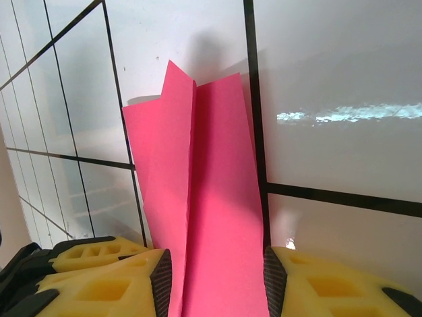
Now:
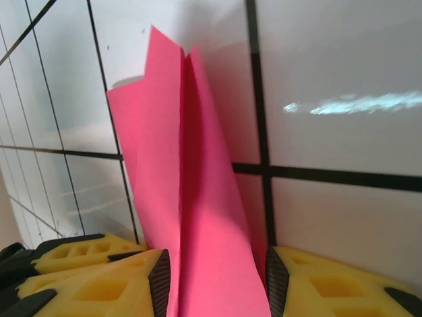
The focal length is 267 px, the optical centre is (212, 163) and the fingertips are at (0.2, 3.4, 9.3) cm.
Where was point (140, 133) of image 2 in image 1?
[152, 147]
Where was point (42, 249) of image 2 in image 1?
[58, 250]
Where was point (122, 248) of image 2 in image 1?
[131, 250]
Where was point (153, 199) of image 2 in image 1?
[161, 206]
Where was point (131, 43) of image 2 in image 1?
[147, 67]
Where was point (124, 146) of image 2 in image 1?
[136, 157]
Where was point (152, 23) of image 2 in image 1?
[169, 56]
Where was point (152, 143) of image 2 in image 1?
[163, 157]
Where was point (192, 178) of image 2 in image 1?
[198, 190]
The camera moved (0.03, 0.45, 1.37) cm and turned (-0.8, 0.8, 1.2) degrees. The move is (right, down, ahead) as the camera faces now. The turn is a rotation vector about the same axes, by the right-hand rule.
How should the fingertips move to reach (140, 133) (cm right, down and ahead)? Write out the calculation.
Match in image 1: (152, 147)
Lens distortion: small
Without the rotation = (152, 147) rotated by (0.8, -0.8, -1.2) degrees = (148, 145)
Shift in y = 145 - 133 = 12 px
Pixels from centre = 145 - 163 = -18 px
Depth = (focal length · move down - pixels from centre · move ahead) / shift = (267 · 0.45 - (-18) · 1.37) / 12 = (120.15 - (-24.66)) / 12 = 144.81 / 12 = 12.1 cm
Right of the camera = (x - centre x) · depth / focal length = (140 - 212) · 12.1 / 267 = -3.3 cm
Down from the camera = (y - centre y) · depth / focal length = (133 - 163) · 12.1 / 267 = -1.4 cm
From the fingertips = (right, down, depth) - fingertips = (-3.3, -1.4, 12.1) - (0.2, 3.4, 9.3) = (-3.5, -4.8, 2.8) cm
Would closing now pinch that exact spot? no
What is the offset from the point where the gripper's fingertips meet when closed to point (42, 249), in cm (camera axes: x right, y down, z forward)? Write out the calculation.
Match in image 1: (58, 250)
Lens distortion: small
Without the rotation = (58, 250) rotated by (0.8, -0.8, -1.2) degrees = (56, 250)
Shift in x = 56 - 42 = 14 px
Pixels from centre = 56 - 212 = -156 px
Depth = (focal length · move right - pixels from centre · move ahead) / shift = (267 · 0.03 - (-156) · 1.37) / 14 = (8.01 - (-213.72)) / 14 = 221.73 / 14 = 15.8 cm
Right of the camera = (x - centre x) · depth / focal length = (42 - 212) · 15.8 / 267 = -10.1 cm
Down from the camera = (y - centre y) · depth / focal length = (249 - 163) · 15.8 / 267 = 5.1 cm
From the fingertips = (right, down, depth) - fingertips = (-10.1, 5.1, 15.8) - (0.2, 3.4, 9.3) = (-10.3, 1.7, 6.5) cm
Would closing now pinch that exact spot? no
